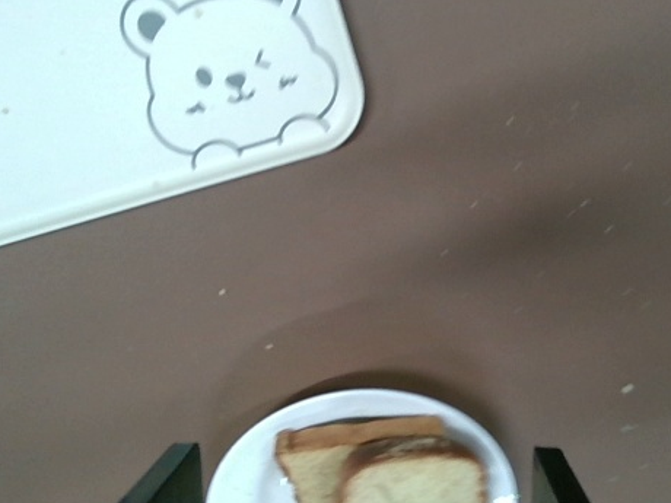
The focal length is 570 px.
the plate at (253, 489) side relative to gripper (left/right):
left
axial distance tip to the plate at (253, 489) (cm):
22.8
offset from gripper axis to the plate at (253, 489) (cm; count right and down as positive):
-10.0, 13.6
